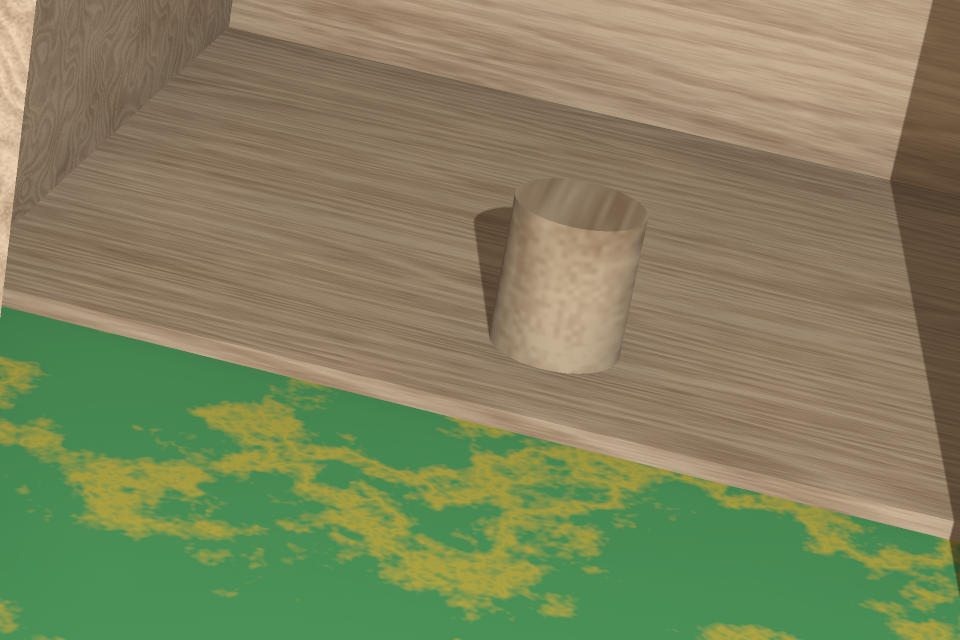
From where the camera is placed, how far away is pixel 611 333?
35.72 inches

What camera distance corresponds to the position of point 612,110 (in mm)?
1135

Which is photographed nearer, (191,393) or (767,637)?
(767,637)

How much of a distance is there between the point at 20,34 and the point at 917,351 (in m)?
0.405

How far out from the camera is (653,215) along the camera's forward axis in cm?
104.4

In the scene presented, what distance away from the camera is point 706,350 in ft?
3.085

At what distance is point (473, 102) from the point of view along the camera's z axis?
112.3 cm

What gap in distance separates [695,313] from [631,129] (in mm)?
173

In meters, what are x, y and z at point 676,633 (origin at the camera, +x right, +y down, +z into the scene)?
(0.052, 0.082, 0.778)

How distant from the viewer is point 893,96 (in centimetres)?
111.0

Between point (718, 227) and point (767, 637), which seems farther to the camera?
point (718, 227)

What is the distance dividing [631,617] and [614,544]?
4.1 centimetres

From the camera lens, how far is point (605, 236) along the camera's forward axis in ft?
2.916

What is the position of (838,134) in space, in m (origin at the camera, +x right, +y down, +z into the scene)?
(0.135, -0.070, 1.120)

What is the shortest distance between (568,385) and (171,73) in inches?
10.24

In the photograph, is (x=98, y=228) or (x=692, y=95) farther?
(x=692, y=95)

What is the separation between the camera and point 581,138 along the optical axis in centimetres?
110.6
